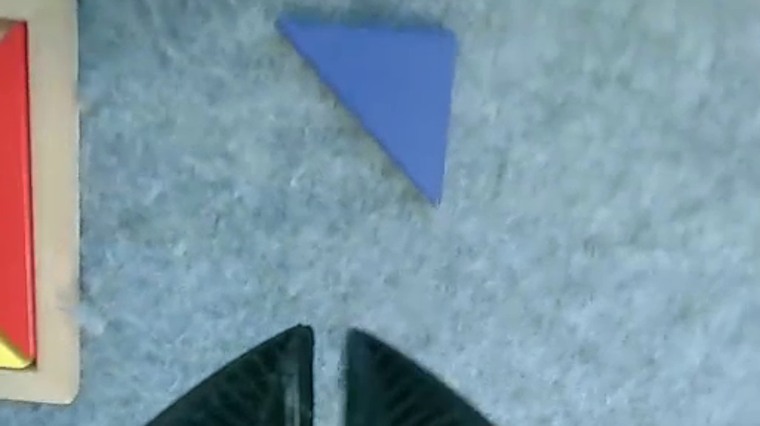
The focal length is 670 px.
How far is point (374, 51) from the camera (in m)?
0.180
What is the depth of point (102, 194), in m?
0.196
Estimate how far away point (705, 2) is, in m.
0.188
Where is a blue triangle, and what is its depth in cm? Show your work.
Pixel: (391, 74)
Edge pixels: (354, 114), (448, 31)
Size in pixels = √((448 - 354)² + (114 - 31)²) = 125 px
True size ≈ 3.4 cm
Distance = focal length × true size / size in pixels = 670 × 3.4 / 125 = 18.2 cm
